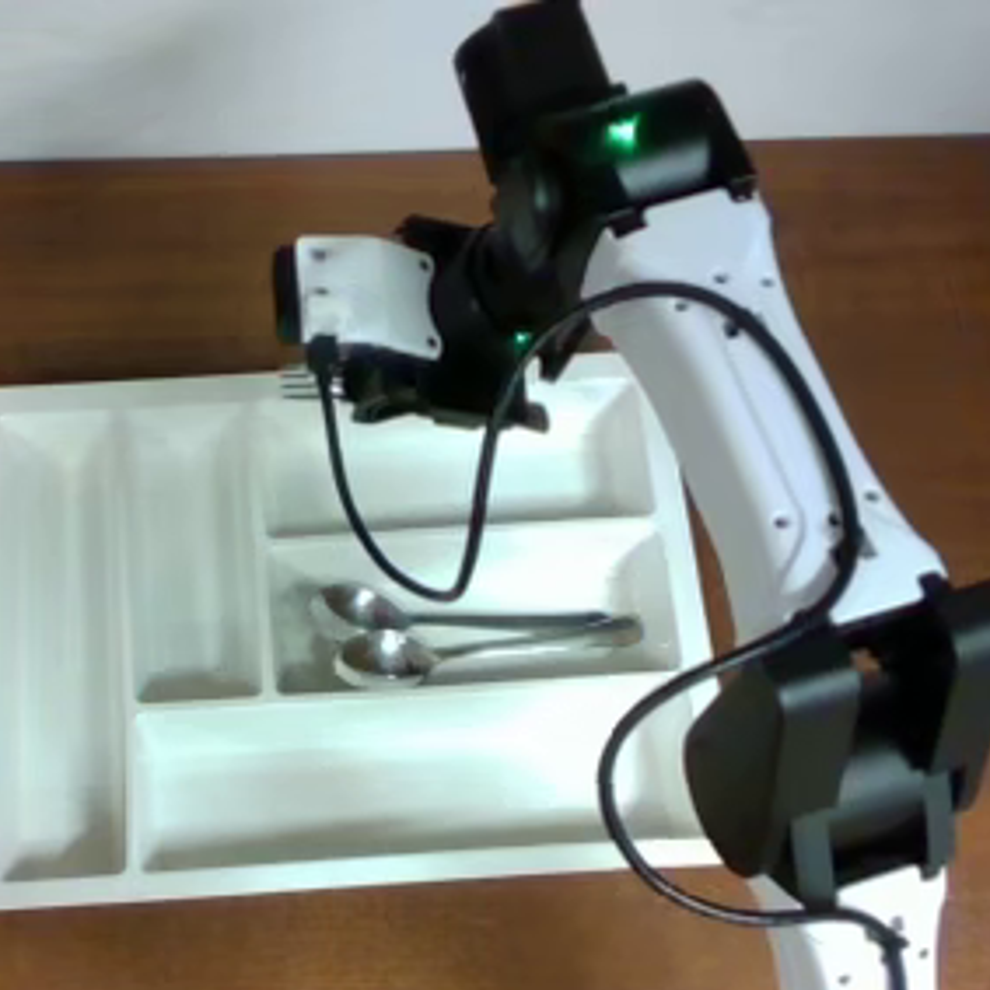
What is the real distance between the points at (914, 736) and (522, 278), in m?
0.27
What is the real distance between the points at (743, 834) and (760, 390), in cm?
16.7
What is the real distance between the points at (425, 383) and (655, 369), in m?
0.17
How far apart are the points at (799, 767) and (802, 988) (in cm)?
13.0
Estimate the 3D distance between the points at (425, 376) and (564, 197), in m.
0.15
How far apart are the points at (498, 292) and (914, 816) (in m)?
0.30
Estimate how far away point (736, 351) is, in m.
0.59
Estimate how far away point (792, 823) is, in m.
0.58
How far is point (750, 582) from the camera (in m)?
0.58
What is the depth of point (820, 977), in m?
0.62
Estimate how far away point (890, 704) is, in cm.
59.9
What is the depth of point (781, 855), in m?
0.59
